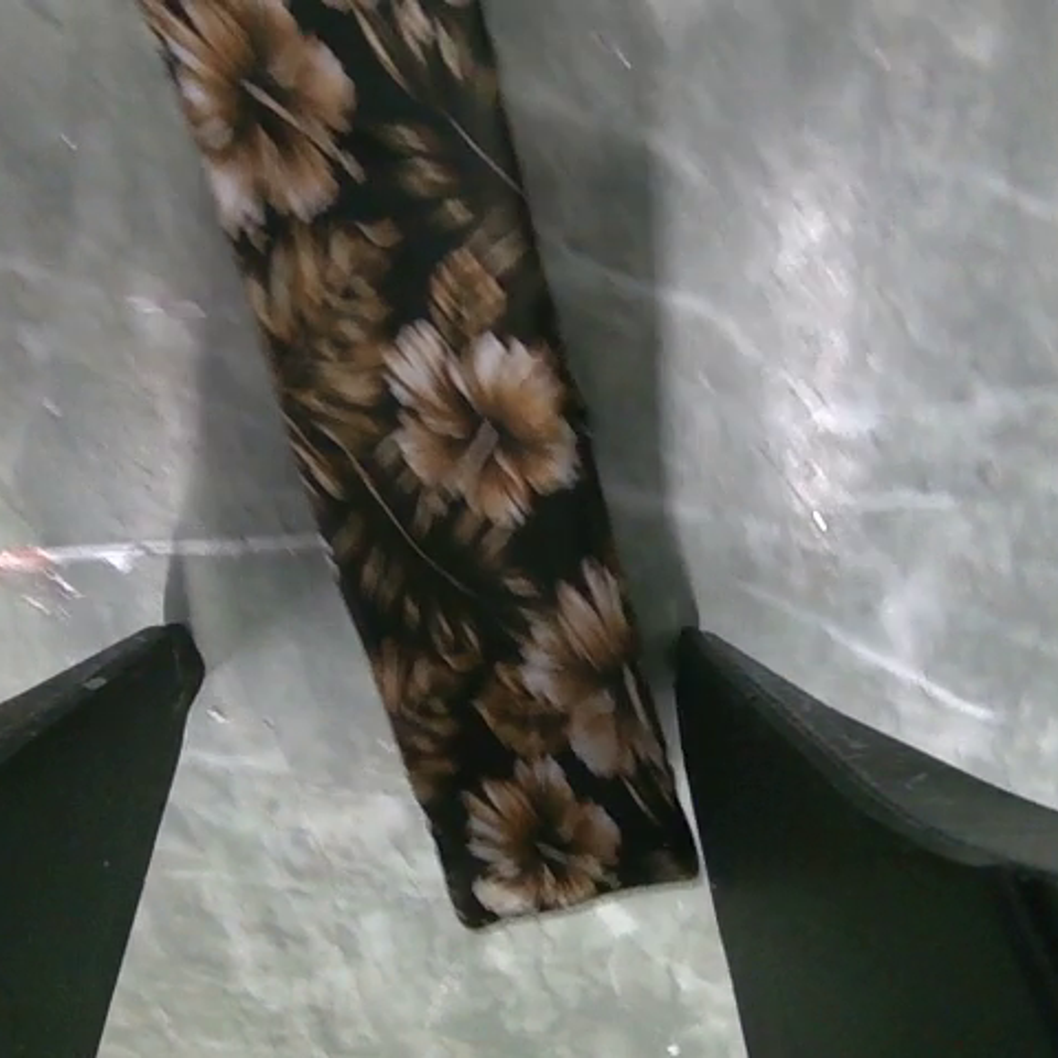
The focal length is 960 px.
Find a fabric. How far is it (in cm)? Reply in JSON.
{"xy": [336, 89], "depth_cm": 11.0}
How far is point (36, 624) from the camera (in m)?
0.15
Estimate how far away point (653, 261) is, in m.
0.12
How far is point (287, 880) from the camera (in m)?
0.18
